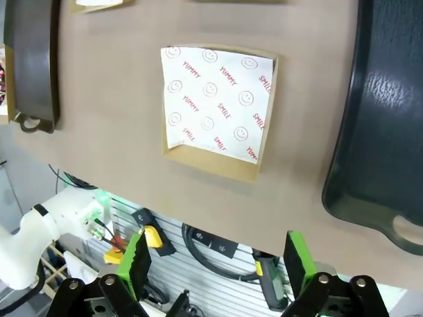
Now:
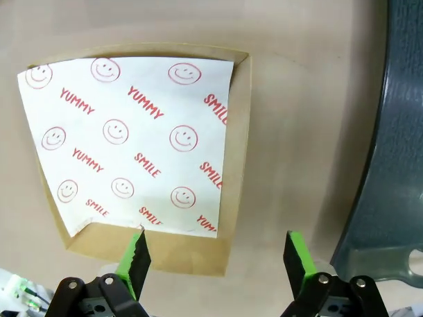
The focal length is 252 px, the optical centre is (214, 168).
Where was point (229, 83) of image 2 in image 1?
[272, 71]
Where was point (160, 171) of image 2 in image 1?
[230, 116]
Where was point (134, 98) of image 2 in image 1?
[223, 72]
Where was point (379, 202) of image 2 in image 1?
[364, 161]
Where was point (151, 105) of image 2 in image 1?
[231, 78]
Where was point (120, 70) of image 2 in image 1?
[217, 57]
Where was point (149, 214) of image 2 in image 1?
[219, 142]
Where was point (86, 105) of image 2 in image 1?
[196, 72]
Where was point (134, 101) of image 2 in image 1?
[222, 74]
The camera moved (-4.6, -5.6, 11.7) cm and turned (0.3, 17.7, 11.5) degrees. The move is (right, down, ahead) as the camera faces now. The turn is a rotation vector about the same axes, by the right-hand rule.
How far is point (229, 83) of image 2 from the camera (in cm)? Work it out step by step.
In image 1: (272, 71)
Lens distortion: too large to triangulate
Depth ≈ 13.4 cm
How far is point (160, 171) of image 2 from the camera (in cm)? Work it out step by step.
In image 1: (230, 116)
Lens distortion: small
With the camera's turn undone = (230, 116) rotated by (-0.3, -17.7, -11.5) degrees = (140, 121)
Disparity in y = 121 - 171 = -50 px
Pixels from centre = 121 - 168 = -47 px
Depth = (focal length * move down - pixels from centre * move ahead) / disparity = (252 * (-5.6) - (-47) * 11.7) / (-50) = (-1411.2 - (-549.9)) / (-50) = -861.3 / (-50) = 17.2 cm
